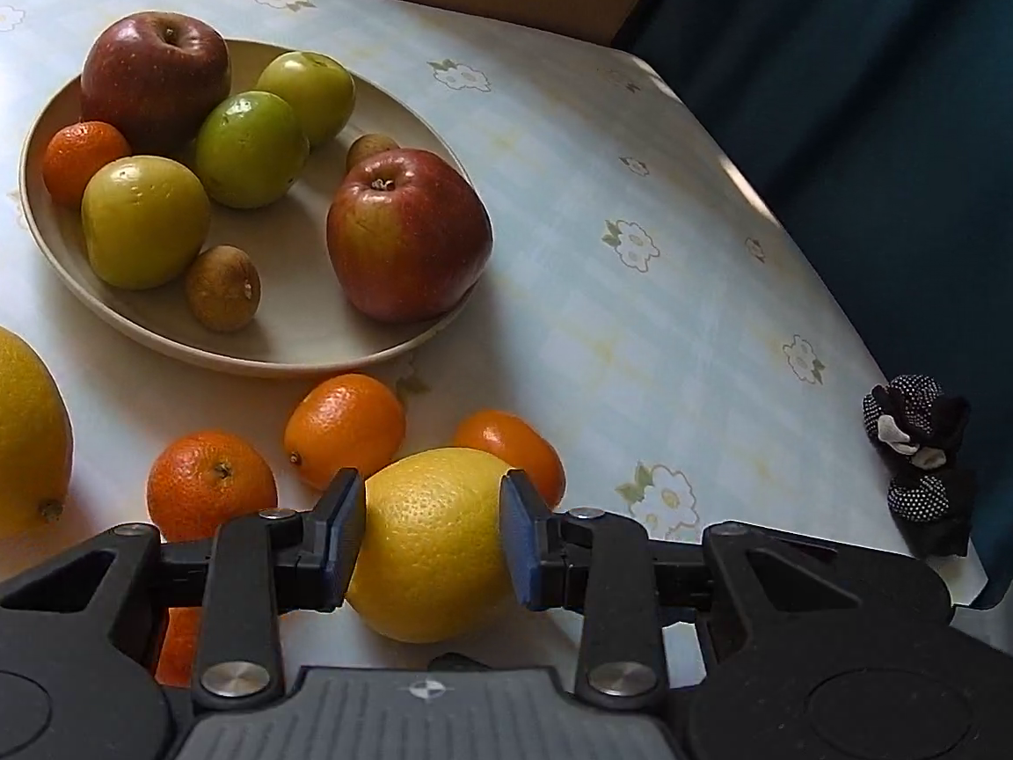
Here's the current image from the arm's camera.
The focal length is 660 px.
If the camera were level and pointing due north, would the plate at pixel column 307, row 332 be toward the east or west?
west
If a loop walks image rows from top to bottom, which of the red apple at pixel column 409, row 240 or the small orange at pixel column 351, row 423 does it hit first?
the red apple
